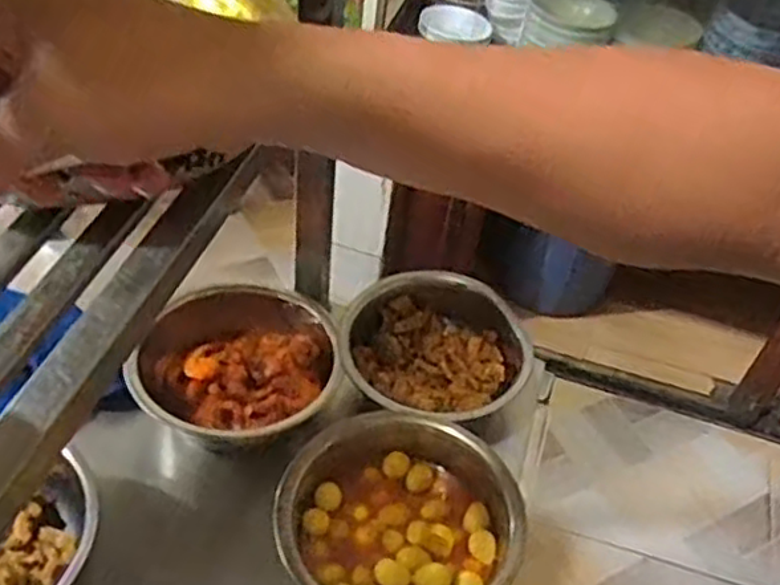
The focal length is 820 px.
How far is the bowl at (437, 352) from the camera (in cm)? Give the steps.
Opposite edges: (341, 352), (533, 352)
Actual span ≈ 18.6 cm
Span in pixels = 533 - 341 = 192 px
Depth = focal length · actual span / span in pixels = 820 · 18.6 / 192 = 79.4 cm
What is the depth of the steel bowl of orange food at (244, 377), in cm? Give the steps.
Opposite edges: (123, 369), (340, 369)
Actual span ≈ 20.2 cm
Span in pixels = 340 - 123 = 217 px
Depth = focal length · actual span / span in pixels = 820 · 20.2 / 217 = 76.3 cm
